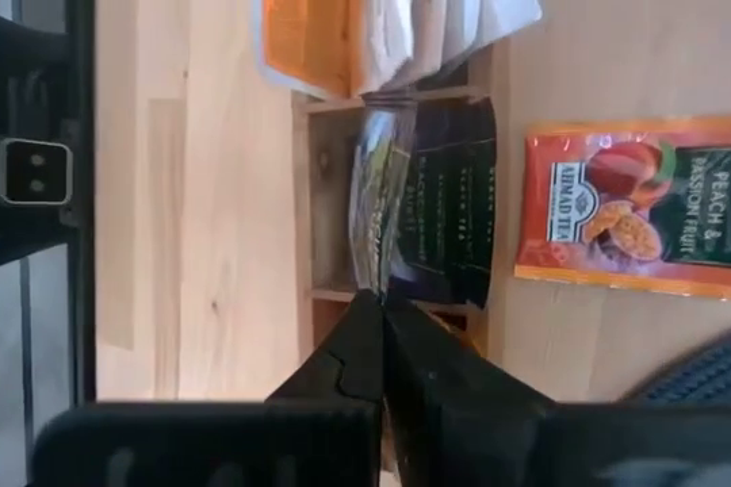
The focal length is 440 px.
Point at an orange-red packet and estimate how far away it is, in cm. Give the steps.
Pixel: (643, 187)
Edge pixels: (633, 287), (648, 120)
Span in pixels = √((648 − 633)² + (287 − 120)²) = 168 px
Physical span ≈ 6.4 cm
Distance = focal length × physical span ÷ span in pixels = 440 × 6.4 ÷ 168 = 16.8 cm
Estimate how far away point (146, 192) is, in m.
0.298
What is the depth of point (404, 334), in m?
0.078
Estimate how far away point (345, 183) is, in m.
0.187
